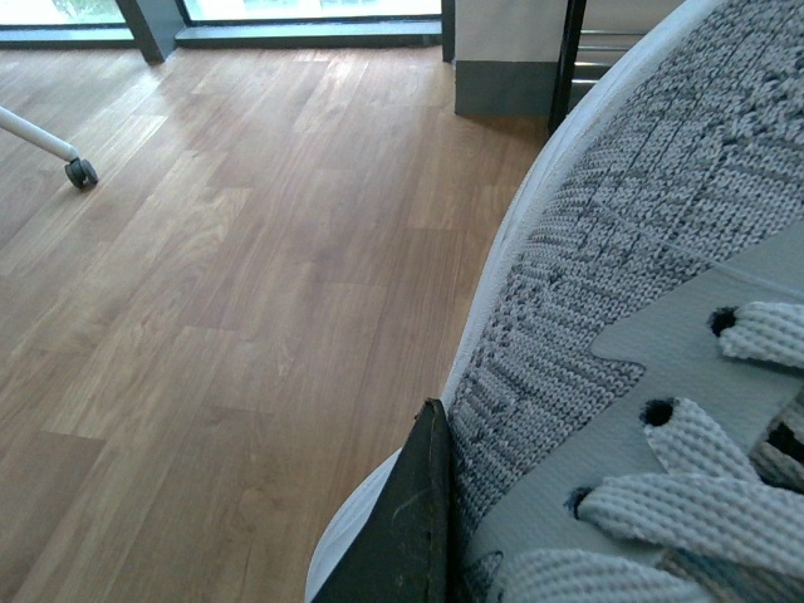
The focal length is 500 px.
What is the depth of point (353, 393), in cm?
61.1
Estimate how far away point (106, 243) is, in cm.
85.9
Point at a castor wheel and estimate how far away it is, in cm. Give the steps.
Pixel: (79, 170)
Edge pixels: (74, 159), (87, 186)
Apparent size = sqrt((87 - 74)**2 + (186 - 159)**2) = 30 px
Real size ~ 5.5 cm
Distance from the camera = focal length * real size / apparent size = 500 * 5.5 / 30 = 91.7 cm
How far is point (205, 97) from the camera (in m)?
1.143
